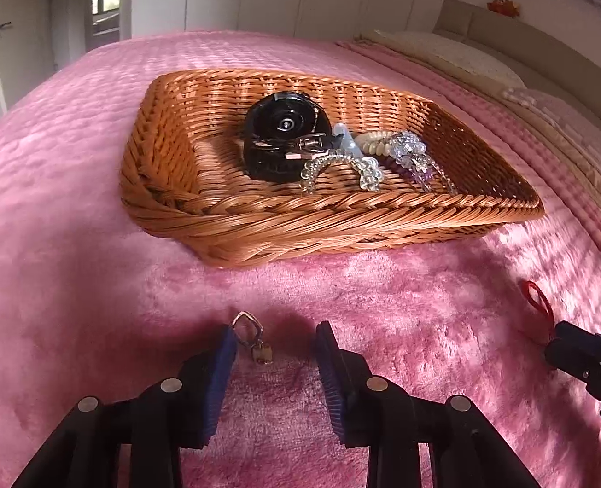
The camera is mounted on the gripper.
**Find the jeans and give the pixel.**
not found

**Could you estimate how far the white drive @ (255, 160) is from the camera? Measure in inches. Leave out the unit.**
not in the image

**Is there a wicker basket in this image?**
yes

